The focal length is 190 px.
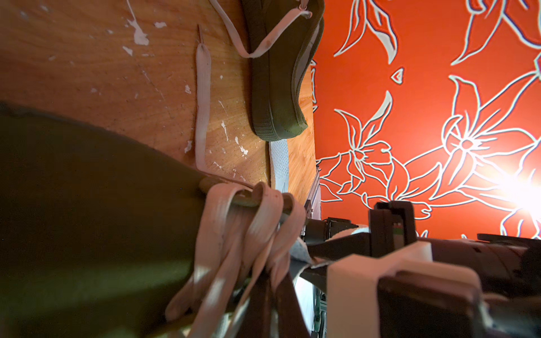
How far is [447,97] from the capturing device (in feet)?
1.82

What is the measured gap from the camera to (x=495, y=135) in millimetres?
543

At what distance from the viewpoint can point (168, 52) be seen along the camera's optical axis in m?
0.14

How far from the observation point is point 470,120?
55.3 centimetres

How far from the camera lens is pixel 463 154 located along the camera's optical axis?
1.928 ft

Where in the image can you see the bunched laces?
(248, 216)

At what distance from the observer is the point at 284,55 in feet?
0.69

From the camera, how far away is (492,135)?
546mm

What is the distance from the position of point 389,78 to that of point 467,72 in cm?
18.8

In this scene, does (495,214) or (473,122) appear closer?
(473,122)

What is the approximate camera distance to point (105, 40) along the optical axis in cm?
10.6

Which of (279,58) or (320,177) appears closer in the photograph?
(279,58)

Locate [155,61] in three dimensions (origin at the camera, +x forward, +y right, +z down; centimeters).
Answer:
(13.3, -8.3, -6.7)

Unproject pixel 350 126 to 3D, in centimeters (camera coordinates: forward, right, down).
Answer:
(68.5, 27.7, -12.5)

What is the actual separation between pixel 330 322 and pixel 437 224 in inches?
33.48

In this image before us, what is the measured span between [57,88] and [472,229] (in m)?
1.00

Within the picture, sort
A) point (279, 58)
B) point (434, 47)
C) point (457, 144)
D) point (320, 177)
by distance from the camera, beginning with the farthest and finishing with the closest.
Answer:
1. point (320, 177)
2. point (457, 144)
3. point (434, 47)
4. point (279, 58)

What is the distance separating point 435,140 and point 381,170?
179mm
